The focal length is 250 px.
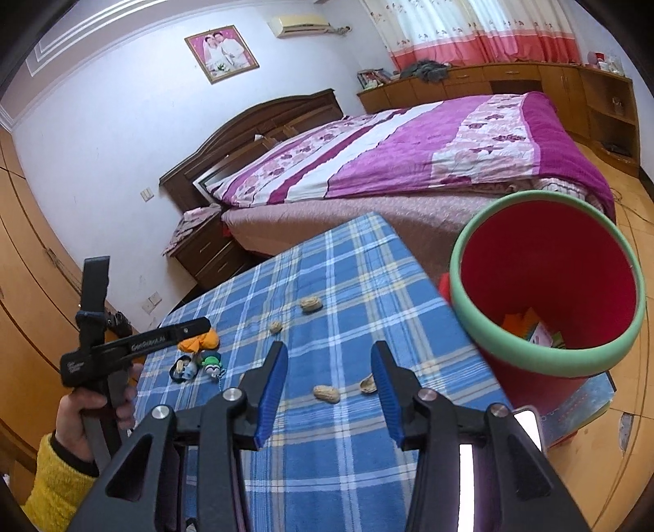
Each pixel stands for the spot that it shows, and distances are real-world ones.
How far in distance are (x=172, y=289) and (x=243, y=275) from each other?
63.08 inches

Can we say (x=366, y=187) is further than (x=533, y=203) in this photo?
Yes

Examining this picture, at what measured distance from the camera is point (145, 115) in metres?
1.22

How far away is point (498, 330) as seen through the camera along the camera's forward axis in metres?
0.16

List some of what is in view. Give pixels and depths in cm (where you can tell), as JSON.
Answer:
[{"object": "toy", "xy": [211, 362], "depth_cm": 30.8}, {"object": "whole peanut", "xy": [327, 394], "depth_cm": 21.6}, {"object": "broken shell", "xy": [368, 385]}, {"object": "peel", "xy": [200, 342]}, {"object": "dark bedside cabinet", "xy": [204, 254], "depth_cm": 154.0}, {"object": "purple quilt", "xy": [409, 156], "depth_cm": 65.3}]

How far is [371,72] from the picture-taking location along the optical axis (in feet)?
7.84

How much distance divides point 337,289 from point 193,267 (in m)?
1.49

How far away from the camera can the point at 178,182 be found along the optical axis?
61.25 inches

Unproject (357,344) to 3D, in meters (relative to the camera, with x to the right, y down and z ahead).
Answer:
(0.031, 0.062, 0.253)

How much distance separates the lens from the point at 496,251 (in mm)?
286

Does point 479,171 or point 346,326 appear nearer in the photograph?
point 346,326

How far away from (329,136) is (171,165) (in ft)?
4.20

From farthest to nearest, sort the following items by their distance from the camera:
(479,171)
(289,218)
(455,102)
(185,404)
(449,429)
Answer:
(455,102)
(289,218)
(479,171)
(185,404)
(449,429)

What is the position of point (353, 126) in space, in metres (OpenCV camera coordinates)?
(0.217, -1.339, 1.821)

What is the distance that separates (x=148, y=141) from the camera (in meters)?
1.31

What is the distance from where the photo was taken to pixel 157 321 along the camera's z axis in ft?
5.43

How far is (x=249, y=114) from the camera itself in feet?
5.77

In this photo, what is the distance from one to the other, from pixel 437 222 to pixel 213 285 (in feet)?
4.92
